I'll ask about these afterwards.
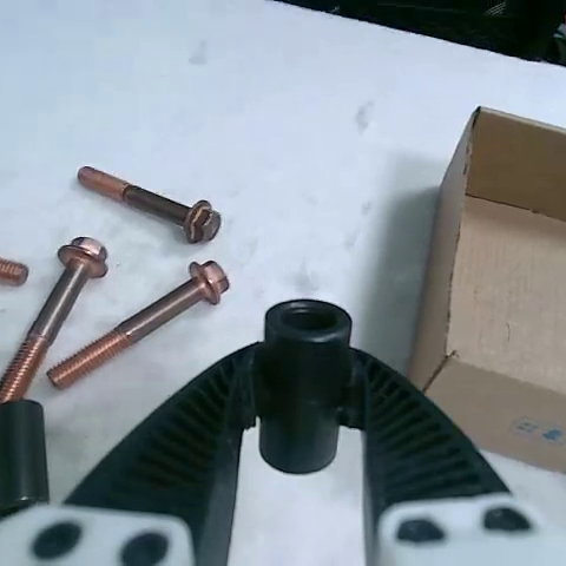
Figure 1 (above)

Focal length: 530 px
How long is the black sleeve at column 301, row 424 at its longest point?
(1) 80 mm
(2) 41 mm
2
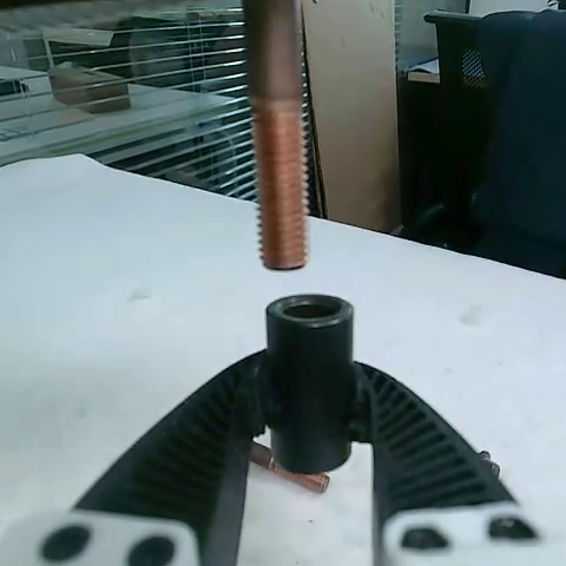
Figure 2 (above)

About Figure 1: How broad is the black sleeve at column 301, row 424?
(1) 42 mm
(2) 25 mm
2
